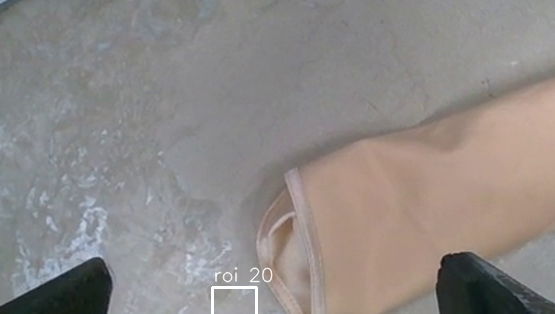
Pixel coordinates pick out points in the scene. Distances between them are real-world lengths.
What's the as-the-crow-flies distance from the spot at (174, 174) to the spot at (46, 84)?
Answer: 8.3 centimeters
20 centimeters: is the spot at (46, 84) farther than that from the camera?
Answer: Yes
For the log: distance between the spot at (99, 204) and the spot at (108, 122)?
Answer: 4.4 centimeters
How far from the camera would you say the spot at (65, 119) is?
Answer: 33.2 centimeters
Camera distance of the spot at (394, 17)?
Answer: 33.6 centimeters
